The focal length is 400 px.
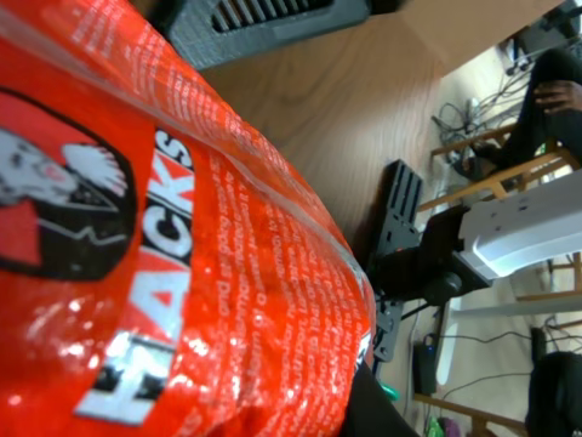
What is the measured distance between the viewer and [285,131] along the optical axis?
51.8cm

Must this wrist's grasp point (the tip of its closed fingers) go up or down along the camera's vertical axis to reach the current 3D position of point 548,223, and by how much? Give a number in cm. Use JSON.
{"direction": "up", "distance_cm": 2.9}

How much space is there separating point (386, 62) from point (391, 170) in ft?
0.744

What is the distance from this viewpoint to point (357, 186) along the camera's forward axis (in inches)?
22.37

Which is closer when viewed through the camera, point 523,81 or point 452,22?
point 452,22

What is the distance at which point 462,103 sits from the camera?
9.215 feet

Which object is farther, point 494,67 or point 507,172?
point 494,67

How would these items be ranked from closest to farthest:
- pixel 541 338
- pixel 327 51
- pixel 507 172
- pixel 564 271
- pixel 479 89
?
pixel 327 51 → pixel 507 172 → pixel 541 338 → pixel 564 271 → pixel 479 89

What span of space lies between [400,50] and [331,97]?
0.859 feet

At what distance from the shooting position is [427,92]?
766mm

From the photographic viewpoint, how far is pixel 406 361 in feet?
5.425

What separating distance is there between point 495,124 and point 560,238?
2.557 meters

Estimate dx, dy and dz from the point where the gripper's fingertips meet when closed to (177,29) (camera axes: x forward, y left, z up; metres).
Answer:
(0.031, 0.038, 0.094)

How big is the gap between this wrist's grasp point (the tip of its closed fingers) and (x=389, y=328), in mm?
423

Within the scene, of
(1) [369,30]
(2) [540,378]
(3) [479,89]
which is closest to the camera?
(1) [369,30]

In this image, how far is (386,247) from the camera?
54.0 centimetres

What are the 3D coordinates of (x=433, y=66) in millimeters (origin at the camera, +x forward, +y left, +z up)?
(811, -297, 317)

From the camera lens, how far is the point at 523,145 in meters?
1.682

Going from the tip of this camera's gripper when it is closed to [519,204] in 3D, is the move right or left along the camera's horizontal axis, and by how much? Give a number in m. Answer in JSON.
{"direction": "right", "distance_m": 0.206}

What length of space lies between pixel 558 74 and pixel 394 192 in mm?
1410

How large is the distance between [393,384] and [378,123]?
1272 mm

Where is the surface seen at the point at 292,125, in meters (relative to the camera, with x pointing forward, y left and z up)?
(0.530, -0.003, 0.124)

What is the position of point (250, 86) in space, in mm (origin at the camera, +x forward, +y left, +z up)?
(505, 52, 168)

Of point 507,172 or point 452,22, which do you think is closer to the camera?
point 452,22

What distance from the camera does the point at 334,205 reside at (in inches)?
20.91

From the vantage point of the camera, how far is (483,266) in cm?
37.4

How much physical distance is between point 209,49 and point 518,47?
13.781 ft
